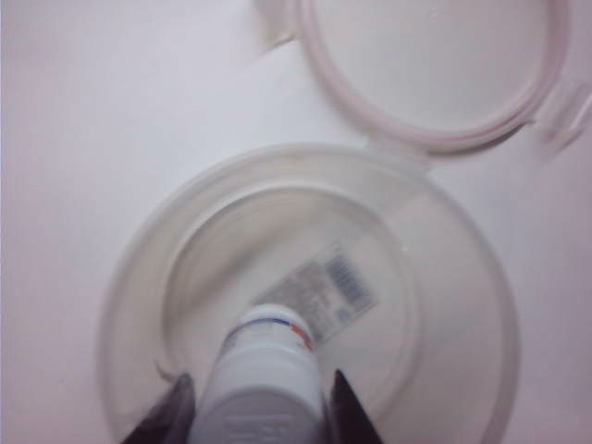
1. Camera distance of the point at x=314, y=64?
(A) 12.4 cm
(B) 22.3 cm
B
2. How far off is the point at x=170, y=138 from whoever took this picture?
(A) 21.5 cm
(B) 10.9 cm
A
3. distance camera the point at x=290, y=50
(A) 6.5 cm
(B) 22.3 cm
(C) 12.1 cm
B
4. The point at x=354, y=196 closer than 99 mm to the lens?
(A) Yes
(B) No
B
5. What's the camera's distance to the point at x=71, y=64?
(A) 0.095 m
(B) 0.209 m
B
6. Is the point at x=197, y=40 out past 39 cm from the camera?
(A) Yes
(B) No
B
